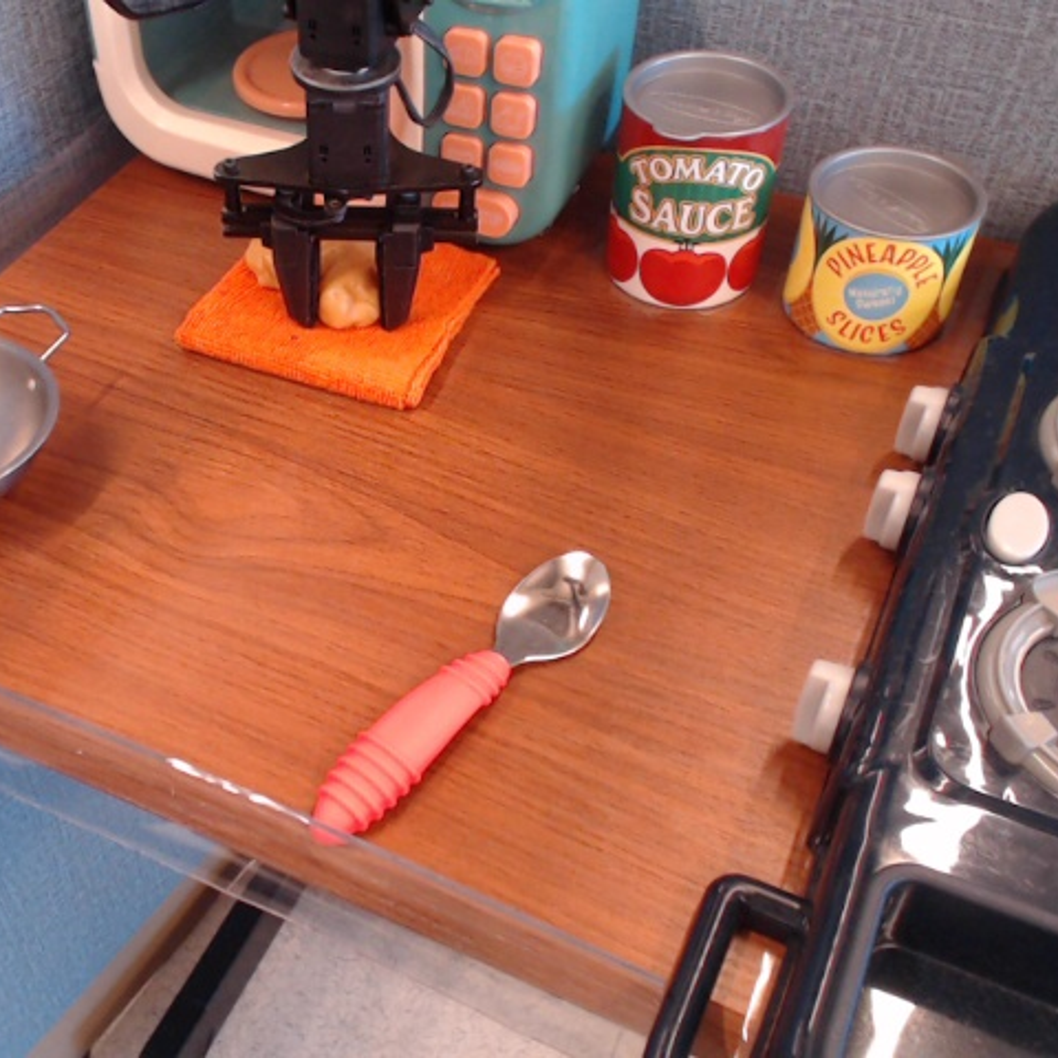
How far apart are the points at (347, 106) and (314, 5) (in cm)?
3.7
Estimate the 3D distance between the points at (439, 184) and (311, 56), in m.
0.068
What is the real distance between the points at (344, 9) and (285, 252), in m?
0.099
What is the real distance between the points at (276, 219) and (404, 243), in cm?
5.0
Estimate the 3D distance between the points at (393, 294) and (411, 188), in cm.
4.6
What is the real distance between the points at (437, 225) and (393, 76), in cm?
6.6
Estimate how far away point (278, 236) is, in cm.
51.9
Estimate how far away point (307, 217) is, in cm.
52.3
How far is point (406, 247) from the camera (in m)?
0.520
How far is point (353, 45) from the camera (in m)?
0.465
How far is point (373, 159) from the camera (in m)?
0.497
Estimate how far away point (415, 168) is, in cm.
51.4
